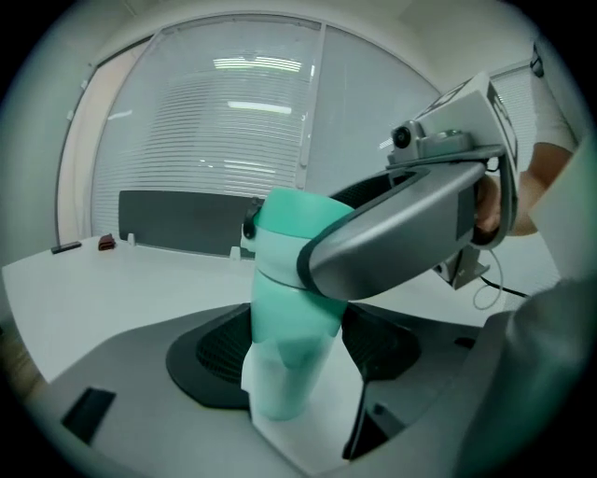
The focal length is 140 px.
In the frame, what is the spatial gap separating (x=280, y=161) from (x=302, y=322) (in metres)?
0.609

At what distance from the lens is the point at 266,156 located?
1.753 feet

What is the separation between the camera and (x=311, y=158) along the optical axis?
0.571 metres

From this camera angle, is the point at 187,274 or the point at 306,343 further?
the point at 187,274

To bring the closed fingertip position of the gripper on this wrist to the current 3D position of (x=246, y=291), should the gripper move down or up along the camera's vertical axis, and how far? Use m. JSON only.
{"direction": "down", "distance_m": 0.098}

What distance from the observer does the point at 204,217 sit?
1.652 ft

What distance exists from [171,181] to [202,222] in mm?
257

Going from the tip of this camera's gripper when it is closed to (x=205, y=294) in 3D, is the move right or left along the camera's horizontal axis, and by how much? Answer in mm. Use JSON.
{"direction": "left", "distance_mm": 240}

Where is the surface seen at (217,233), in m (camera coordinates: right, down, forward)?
(-0.320, -0.010, 0.525)

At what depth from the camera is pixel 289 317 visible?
63mm

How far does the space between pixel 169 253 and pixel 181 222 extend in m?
0.144

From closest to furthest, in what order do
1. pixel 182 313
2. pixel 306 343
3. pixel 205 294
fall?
pixel 306 343 < pixel 182 313 < pixel 205 294

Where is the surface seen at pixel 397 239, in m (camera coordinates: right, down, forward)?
(0.032, 0.001, 0.039)

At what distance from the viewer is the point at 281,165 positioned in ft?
1.813

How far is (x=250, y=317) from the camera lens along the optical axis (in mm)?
80

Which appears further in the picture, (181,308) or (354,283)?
(181,308)

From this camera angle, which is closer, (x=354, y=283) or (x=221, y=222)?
(x=354, y=283)

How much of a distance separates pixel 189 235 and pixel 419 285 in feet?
3.221

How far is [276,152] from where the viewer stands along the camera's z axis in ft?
1.767

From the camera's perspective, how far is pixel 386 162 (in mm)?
634

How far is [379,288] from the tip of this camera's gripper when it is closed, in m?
0.079

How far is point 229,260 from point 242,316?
0.520m

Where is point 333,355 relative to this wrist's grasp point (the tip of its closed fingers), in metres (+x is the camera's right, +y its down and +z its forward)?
(0.055, 0.153, 0.087)

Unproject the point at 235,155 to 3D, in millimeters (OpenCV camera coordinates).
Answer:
(-256, -337, 511)

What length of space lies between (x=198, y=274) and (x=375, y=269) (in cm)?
49.5

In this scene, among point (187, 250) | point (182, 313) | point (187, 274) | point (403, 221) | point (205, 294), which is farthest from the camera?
point (187, 250)

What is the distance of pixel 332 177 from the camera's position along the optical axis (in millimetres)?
604
